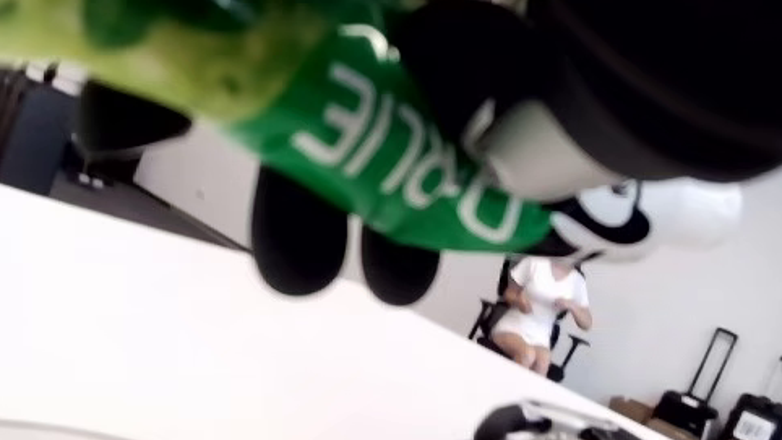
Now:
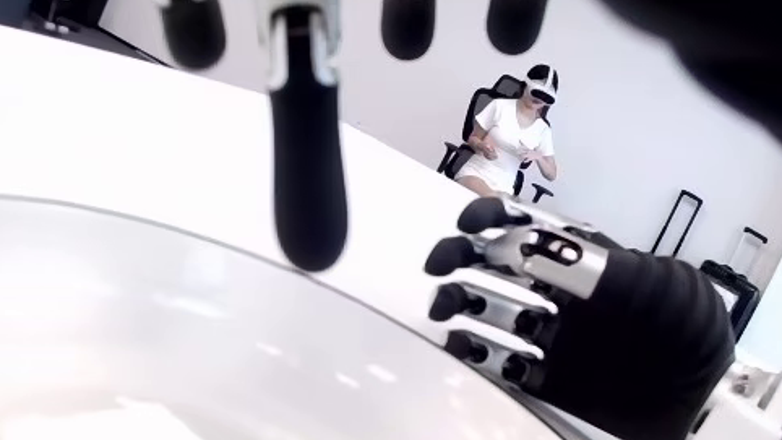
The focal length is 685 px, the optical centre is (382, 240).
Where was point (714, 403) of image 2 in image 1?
out of view
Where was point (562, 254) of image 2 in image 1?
out of view
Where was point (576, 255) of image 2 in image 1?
out of view
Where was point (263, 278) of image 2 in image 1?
out of view
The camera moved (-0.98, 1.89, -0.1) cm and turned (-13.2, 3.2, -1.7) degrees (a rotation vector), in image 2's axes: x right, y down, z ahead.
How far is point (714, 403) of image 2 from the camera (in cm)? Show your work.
In image 1: out of view, so can't triangulate
Depth by eye ≈ 19.1 cm
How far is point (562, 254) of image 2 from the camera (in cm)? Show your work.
In image 1: out of view, so can't triangulate
Depth by eye ≈ 22.7 cm
